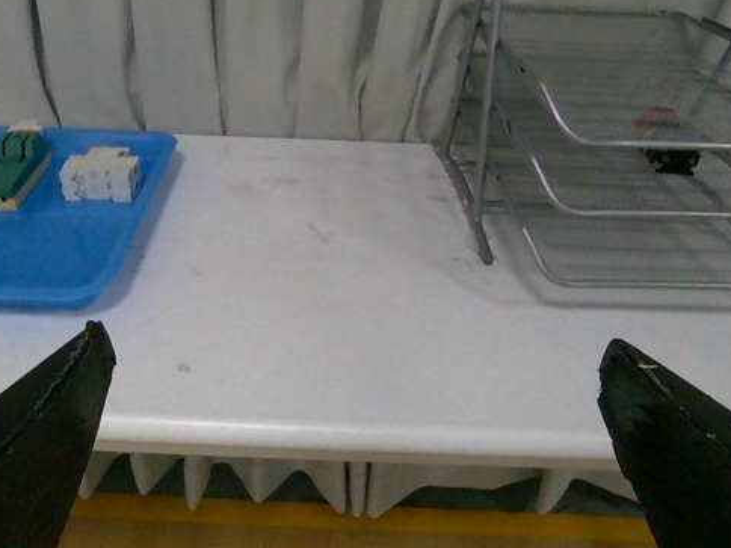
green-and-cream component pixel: (11, 169)
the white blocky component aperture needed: 9 centimetres
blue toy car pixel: no blue toy car visible
